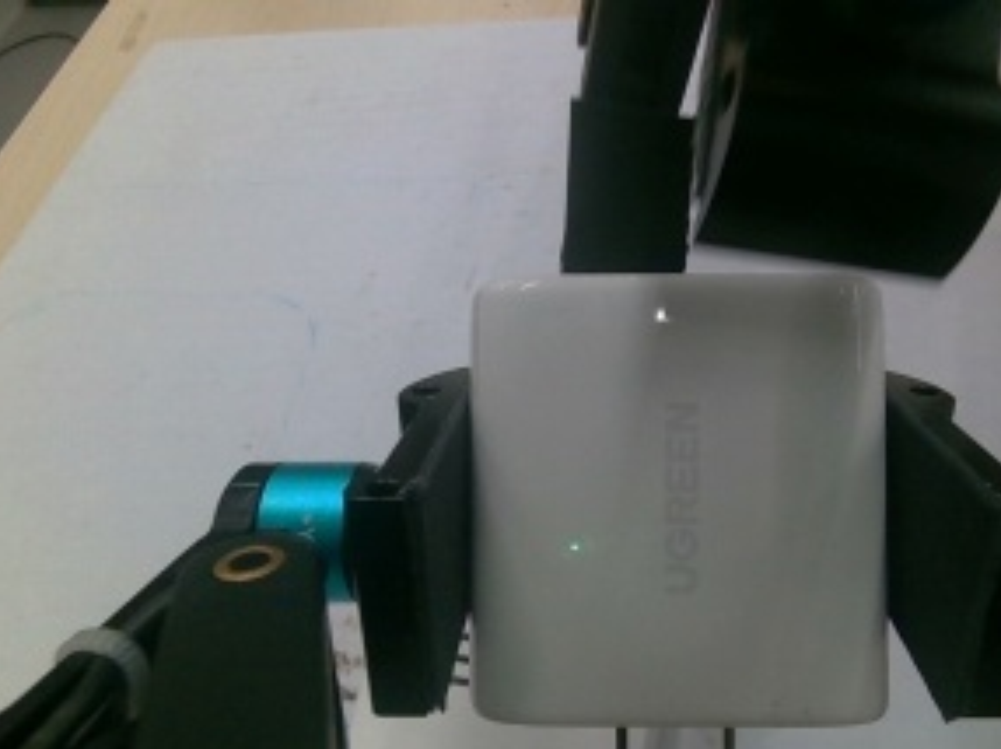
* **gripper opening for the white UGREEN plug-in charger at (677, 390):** 4.8 cm
